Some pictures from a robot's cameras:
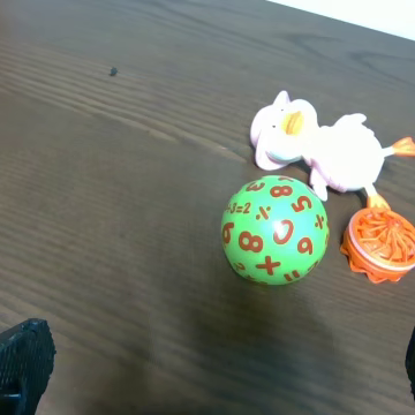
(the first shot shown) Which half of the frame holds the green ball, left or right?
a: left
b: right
b

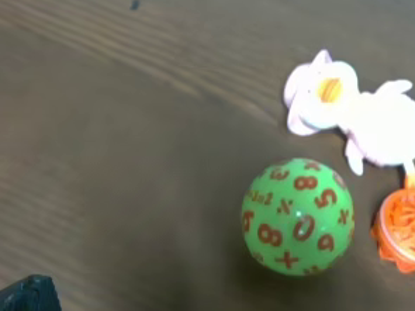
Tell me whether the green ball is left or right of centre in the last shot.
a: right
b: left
a

